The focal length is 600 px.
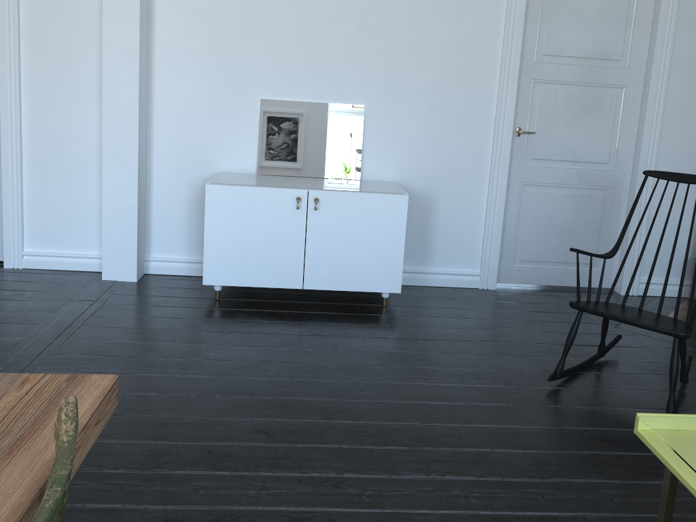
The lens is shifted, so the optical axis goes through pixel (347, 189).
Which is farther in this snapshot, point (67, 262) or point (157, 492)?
point (67, 262)

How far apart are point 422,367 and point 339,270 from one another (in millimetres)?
891

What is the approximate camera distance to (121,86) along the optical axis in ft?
12.2

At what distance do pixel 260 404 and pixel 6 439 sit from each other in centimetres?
163

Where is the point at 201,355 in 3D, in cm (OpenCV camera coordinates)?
(-71, 81, 292)

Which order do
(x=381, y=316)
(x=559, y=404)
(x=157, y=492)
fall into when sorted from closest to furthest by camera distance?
1. (x=157, y=492)
2. (x=559, y=404)
3. (x=381, y=316)

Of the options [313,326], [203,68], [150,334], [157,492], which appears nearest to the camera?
[157,492]

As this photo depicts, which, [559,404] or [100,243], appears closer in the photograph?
[559,404]

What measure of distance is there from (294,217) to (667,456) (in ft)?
7.61

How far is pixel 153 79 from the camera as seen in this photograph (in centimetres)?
393

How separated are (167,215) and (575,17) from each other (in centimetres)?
309

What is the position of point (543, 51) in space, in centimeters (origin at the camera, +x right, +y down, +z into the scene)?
(134, -94, 411)

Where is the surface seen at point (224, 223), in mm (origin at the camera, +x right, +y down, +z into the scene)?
(-729, 199, 3539)

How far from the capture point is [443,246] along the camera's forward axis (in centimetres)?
422

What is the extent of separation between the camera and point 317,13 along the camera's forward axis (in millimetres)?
3926

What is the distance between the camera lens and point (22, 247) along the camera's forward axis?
404 centimetres

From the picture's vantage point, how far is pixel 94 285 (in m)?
3.81

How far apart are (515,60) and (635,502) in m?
2.79

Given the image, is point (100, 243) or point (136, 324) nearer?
point (136, 324)

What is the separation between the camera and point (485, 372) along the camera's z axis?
2.93 metres

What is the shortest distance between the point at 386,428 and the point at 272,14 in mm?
2676

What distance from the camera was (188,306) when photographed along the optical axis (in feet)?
11.6

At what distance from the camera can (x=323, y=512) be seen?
73.6 inches
